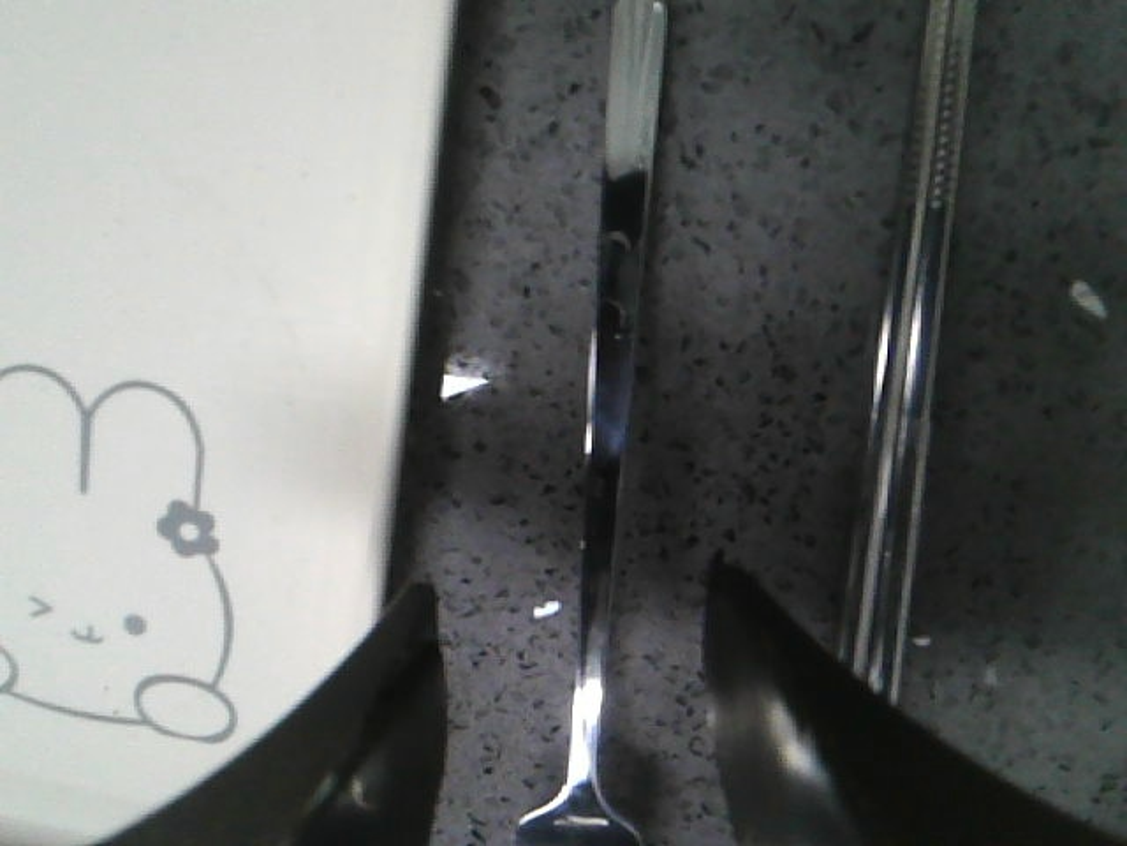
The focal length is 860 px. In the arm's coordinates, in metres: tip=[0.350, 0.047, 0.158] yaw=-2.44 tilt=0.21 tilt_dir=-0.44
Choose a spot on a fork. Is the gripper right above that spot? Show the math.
Fork: pixel (576, 818)
Where the gripper would land: (598, 534)
Error right in the image ≈ -0.005 m
Error up in the image ≈ -0.056 m
Image right, in the arm's axes = (cos(yaw), sin(yaw)) = (cos(-2.44), sin(-2.44)) = (-0.764, -0.645)
Image up, in the arm's axes = (-sin(yaw), cos(yaw)) = (0.645, -0.764)
Move = error right × image right + error up × image up = -0.005 × (-0.764, -0.645) + (-0.056) × (0.645, -0.764) = (-0.032, 0.046) m
Goal = tip + move = (0.350, 0.047) + (-0.032, 0.046) = (0.318, 0.093) m
Length of the move = √((-0.032)² + 0.046²) = 0.056 m
Lined up (within 0.02 m)? 0.056 ≥ 0.02, so no
